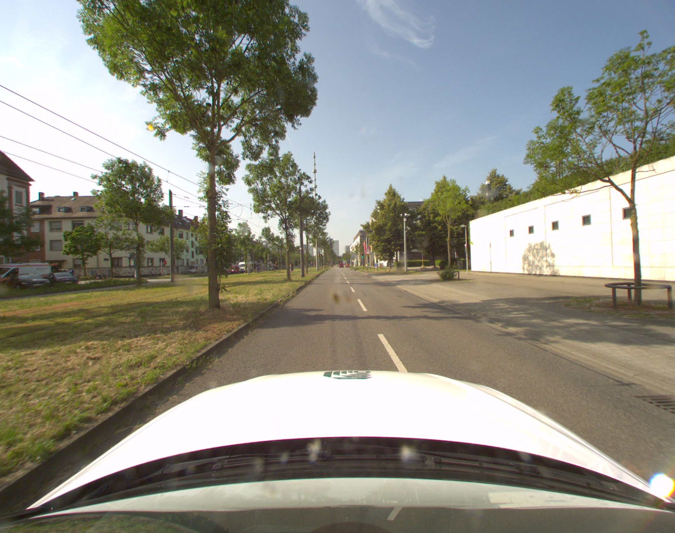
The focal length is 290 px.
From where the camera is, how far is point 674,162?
12.2 m

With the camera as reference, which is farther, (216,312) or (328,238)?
(328,238)

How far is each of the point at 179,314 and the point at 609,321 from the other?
34.6ft

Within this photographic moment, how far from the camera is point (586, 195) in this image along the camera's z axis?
16646 millimetres

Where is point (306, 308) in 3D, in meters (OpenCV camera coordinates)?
(-1.01, 1.39, 9.70)

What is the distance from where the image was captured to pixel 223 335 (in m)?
5.65

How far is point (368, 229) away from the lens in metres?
38.9

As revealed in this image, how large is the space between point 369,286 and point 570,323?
1206cm

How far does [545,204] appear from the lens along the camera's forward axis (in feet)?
65.4

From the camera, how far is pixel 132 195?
70.4ft

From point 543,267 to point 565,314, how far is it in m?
15.7

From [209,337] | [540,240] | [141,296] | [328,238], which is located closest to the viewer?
[209,337]

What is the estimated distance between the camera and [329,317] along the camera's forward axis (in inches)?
317

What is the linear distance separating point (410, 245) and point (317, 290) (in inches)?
1004

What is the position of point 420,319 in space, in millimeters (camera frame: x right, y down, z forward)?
(2216, 1380, 7663)

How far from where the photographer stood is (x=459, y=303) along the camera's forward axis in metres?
10.1

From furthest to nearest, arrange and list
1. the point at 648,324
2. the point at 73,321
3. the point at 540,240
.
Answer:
the point at 540,240, the point at 73,321, the point at 648,324

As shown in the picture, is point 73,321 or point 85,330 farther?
point 73,321

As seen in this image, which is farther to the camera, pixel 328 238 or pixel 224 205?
pixel 328 238

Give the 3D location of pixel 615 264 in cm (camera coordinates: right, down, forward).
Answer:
(1481, -11, 1507)

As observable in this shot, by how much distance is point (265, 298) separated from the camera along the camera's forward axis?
11235mm

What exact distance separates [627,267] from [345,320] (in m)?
16.1

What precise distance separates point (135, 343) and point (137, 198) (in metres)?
19.6
